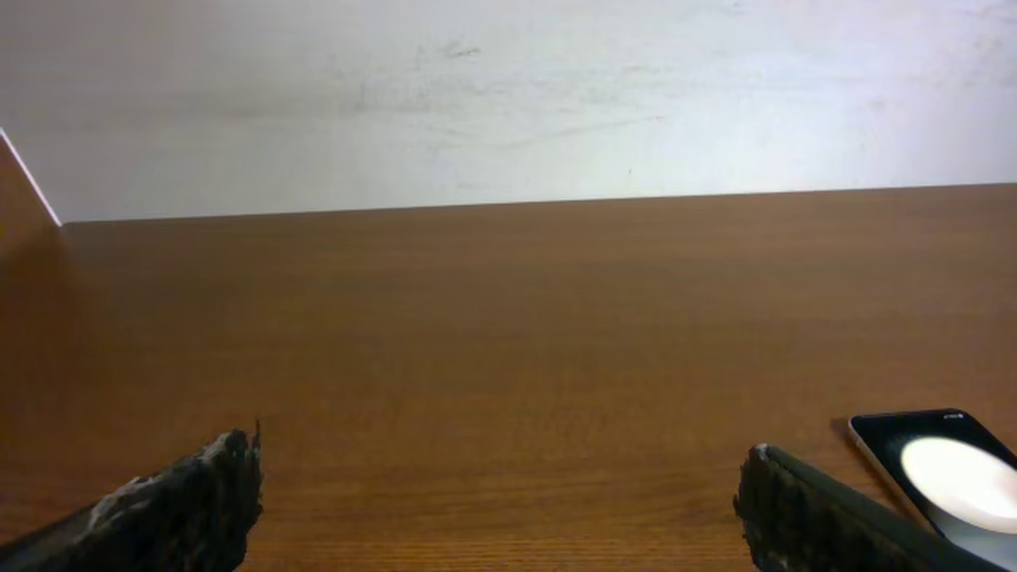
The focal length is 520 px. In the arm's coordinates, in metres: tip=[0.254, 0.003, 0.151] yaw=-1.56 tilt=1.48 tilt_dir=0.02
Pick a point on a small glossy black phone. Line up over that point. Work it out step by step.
Small glossy black phone: at (947, 466)
Spot straight below the gripper: below the picture
Offset right in the picture ≈ 0.227 m
Offset up in the picture ≈ 0.123 m
Picture right, in the arm's axes = (cos(yaw), sin(yaw)) = (cos(-1.56), sin(-1.56)) = (0.011, -1.000)
Picture up, in the arm's axes = (-sin(yaw), cos(yaw)) = (1.000, 0.011)
Move = offset right × picture right + offset up × picture up = 0.227 × (0.011, -1.000) + 0.123 × (1.000, 0.011) = (0.125, -0.226) m
New position = tip + move = (0.254, 0.003) + (0.125, -0.226) = (0.379, -0.223) m
Distance to move = √(0.125² + (-0.226)²) = 0.258 m
Lined up before the move (within 0.02 m)? 0.258 ≥ 0.02, so no
